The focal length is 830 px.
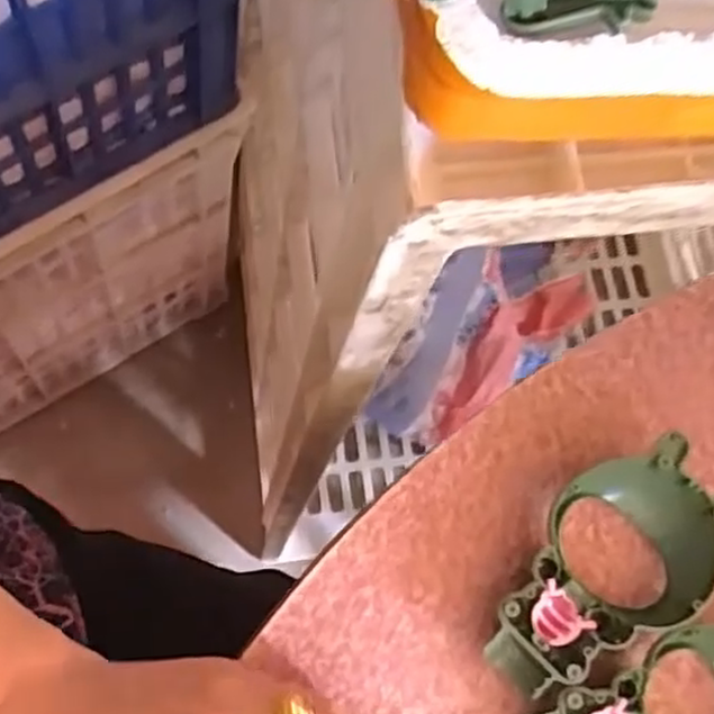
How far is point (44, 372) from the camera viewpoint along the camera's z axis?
960mm

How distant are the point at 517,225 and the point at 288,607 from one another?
0.153 meters

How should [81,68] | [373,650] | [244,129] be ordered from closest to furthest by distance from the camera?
[373,650] < [81,68] < [244,129]

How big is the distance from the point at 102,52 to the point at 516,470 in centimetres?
42.2

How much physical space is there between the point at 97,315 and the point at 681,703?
0.753 metres

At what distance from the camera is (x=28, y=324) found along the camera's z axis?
83.1 cm

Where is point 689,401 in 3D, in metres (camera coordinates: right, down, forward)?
(0.129, 0.020, 0.351)

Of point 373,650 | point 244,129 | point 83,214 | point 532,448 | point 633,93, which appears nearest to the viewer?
point 633,93

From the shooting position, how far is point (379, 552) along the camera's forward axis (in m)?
0.308

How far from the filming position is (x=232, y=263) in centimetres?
108.7

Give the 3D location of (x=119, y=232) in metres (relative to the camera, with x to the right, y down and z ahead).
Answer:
(-0.231, -0.119, 0.789)

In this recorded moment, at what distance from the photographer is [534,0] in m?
0.234

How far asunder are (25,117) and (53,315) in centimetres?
32.9

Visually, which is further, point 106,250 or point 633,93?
point 106,250

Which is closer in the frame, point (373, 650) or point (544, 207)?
point (544, 207)

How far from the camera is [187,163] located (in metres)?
0.748

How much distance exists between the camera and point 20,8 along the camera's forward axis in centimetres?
49.4

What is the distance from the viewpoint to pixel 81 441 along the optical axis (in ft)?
3.390

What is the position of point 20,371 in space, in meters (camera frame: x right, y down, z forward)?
(-0.390, 0.017, 0.916)

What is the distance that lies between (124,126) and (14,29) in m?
0.171

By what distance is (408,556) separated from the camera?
30.9 cm

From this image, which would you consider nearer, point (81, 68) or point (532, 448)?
point (532, 448)

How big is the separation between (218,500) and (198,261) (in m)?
0.293
